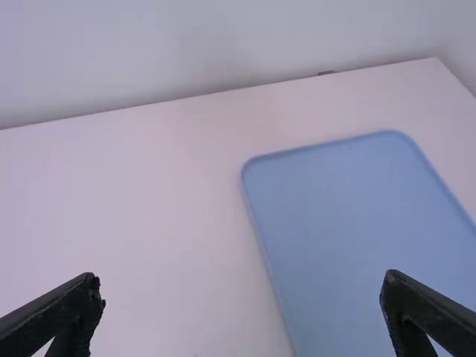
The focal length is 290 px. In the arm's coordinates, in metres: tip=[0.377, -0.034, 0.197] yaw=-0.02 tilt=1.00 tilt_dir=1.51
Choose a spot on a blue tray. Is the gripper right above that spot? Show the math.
Blue tray: at (350, 223)
Where the gripper would land: (227, 334)
Gap right in the image ~ 0.153 m
Gap up in the image ~ 0.125 m
Image right, in the arm's axes = (cos(yaw), sin(yaw)) = (cos(-0.02), sin(-0.02)) = (1.000, -0.020)
Image up, in the arm's axes = (-sin(yaw), cos(yaw)) = (0.020, 1.000)
Move = gap right * image right + gap up * image up = 0.153 * (1.000, -0.020) + 0.125 * (0.020, 1.000) = (0.155, 0.122) m
New position = tip + move = (0.377, -0.034) + (0.155, 0.122) = (0.532, 0.088) m
Distance to move = sqrt(0.155**2 + 0.122**2) = 0.197 m
Lined up (within 0.02 m)? 0.197 >= 0.02, so no
